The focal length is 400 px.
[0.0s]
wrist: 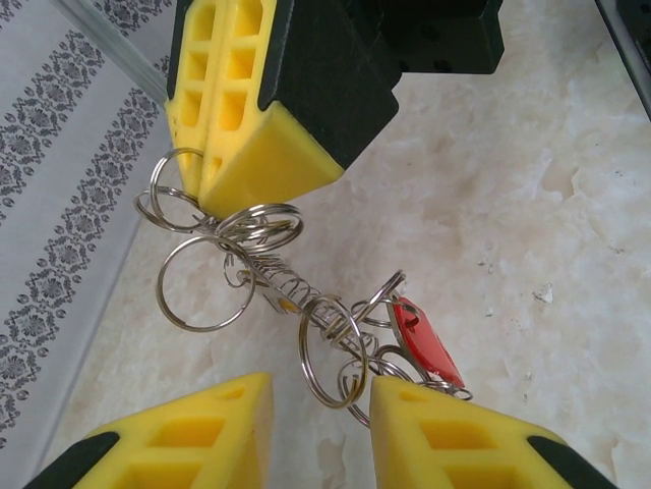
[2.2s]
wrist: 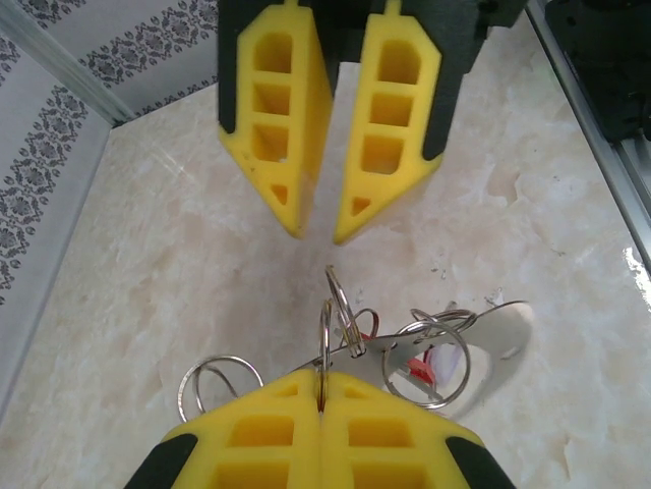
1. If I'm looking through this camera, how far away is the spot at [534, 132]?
37.0 centimetres.
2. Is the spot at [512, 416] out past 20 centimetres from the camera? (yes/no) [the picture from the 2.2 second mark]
Yes.
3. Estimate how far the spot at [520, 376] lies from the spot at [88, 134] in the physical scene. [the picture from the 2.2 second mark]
82.0 centimetres.
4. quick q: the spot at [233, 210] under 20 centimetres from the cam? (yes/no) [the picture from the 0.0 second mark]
Yes.
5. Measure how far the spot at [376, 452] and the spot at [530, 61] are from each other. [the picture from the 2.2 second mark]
46.6 centimetres.
